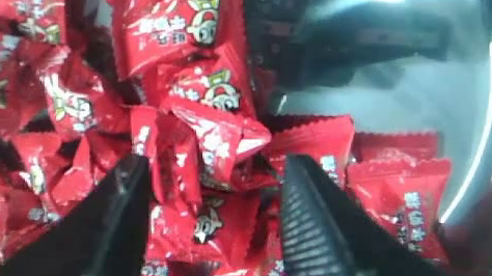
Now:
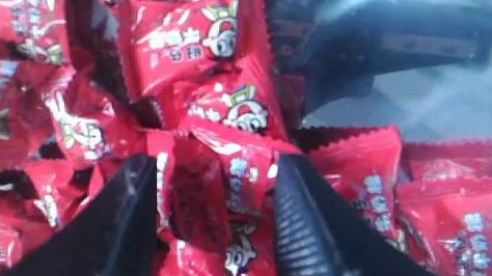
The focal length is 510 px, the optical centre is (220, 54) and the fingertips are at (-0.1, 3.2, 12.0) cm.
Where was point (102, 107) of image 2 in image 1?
[92, 84]
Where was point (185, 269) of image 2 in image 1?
[157, 237]
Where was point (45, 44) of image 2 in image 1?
[44, 23]
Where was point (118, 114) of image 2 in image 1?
[107, 91]
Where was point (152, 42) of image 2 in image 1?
[141, 27]
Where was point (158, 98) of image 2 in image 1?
[143, 78]
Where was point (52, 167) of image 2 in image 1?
[41, 140]
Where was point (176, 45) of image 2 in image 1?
[163, 30]
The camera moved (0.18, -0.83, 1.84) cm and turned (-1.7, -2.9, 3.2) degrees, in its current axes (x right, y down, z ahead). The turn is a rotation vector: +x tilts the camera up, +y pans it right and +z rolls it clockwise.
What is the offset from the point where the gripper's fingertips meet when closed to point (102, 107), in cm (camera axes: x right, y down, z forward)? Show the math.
In image 1: (92, 84)
Lens distortion: small
Without the rotation = (92, 84) rotated by (1.7, 2.9, -3.2) degrees = (121, 75)
Disparity in y = 75 − 107 = -32 px
Pixels from centre = 75 − 54 = 21 px
Depth = (focal length × move down − pixels from centre × move ahead) / disparity = (510 × (-0.83) − 21 × 1.84) / (-32) = (-423.3 − 38.64) / (-32) = -461.94 / (-32) = 14.4 cm
Right of the camera = (x − centre x) × depth / focal length = (102 − 220) × 14.4 / 510 = -3.3 cm
Down from the camera = (y − centre y) × depth / focal length = (107 − 54) × 14.4 / 510 = 1.5 cm
Offset = (right, down, depth) − fingertips = (-3.3, 1.5, 14.4) − (-0.1, 3.2, 12.0) = (-3.2, -1.7, 2.4) cm
Between the fingers? no
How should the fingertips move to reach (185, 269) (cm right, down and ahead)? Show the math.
In image 1: (157, 237)
Lens distortion: small
Without the rotation = (157, 237) rotated by (1.7, 2.9, -3.2) degrees = (193, 222)
Disparity in y = 222 − 269 = -47 px
Pixels from centre = 222 − 54 = 168 px
Depth = (focal length × move down − pixels from centre × move ahead) / disparity = (510 × (-0.83) − 168 × 1.84) / (-47) = (-423.3 − 309.12) / (-47) = -732.42 / (-47) = 15.6 cm
Right of the camera = (x − centre x) × depth / focal length = (185 − 220) × 15.6 / 510 = -1.1 cm
Down from the camera = (y − centre y) × depth / focal length = (269 − 54) × 15.6 / 510 = 6.6 cm
Offset = (right, down, depth) − fingertips = (-1.1, 6.6, 15.6) − (-0.1, 3.2, 12.0) = (-1.0, 3.4, 3.6) cm
Between the fingers? no
